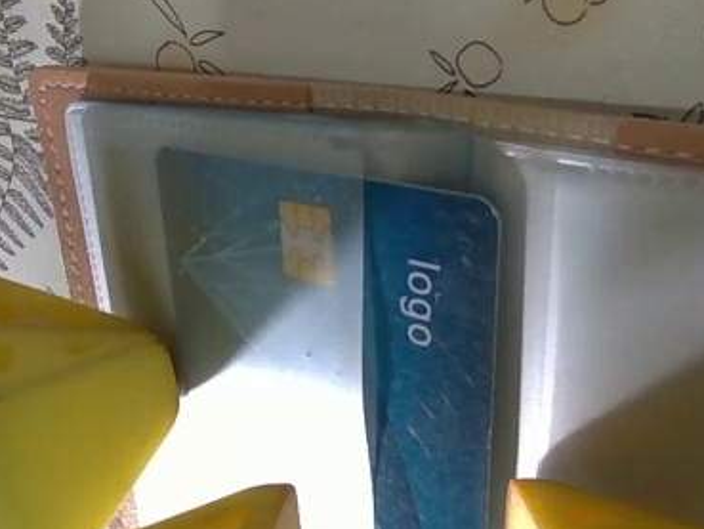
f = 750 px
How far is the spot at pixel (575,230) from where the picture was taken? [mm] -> ~86 mm
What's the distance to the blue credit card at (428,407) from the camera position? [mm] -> ~102 mm
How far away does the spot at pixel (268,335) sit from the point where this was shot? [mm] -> ~114 mm
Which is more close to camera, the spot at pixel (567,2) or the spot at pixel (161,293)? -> the spot at pixel (567,2)
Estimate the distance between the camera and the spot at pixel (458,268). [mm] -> ~92 mm
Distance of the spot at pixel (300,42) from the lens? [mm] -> ~103 mm
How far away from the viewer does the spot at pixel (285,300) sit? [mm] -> ~110 mm
